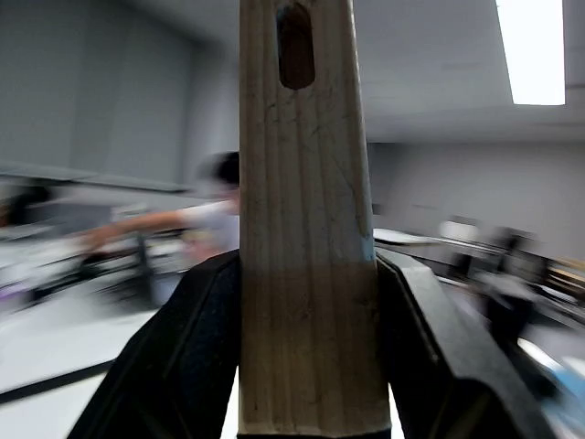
- What's the distance to the spot at (x=364, y=334) from the camera position? (Unit: inches)
= 3.0
- What's the length of the vector from the spot at (x=364, y=334) to the spot at (x=374, y=290)? (Unit: inches)
= 0.5
- Report the depth value at the spot at (x=364, y=287). (Unit: inches)
= 3.0
- So how far away from us is the spot at (x=345, y=228) in this picture? (Unit: inches)
= 3.1
- From the spot at (x=281, y=211), how far is the spot at (x=364, y=287)? (Unit: inches)
= 1.3
- Checking: how far is the spot at (x=281, y=211) from my camera right now? (Unit: inches)
= 3.3
- What's the depth of the spot at (x=374, y=290) in this frame? (Unit: inches)
= 3.1
